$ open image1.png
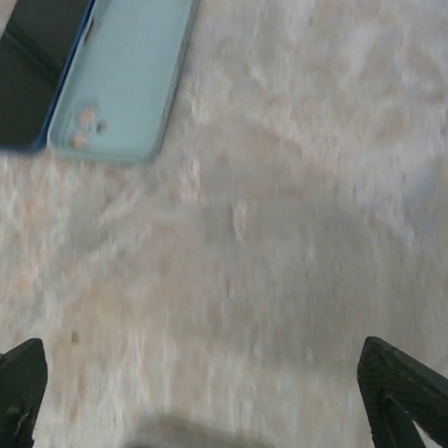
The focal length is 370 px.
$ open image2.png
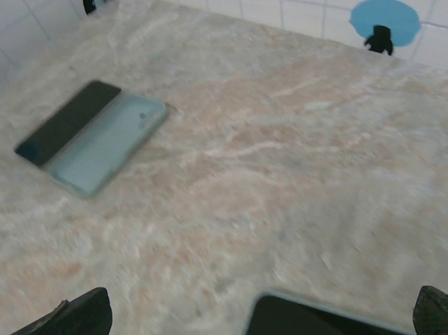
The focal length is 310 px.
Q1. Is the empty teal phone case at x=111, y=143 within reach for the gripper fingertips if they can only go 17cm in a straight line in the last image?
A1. No.

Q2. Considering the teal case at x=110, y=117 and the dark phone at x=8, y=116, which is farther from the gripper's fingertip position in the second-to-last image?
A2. The dark phone.

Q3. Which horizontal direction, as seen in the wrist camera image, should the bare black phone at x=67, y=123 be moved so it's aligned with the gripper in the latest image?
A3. Right.

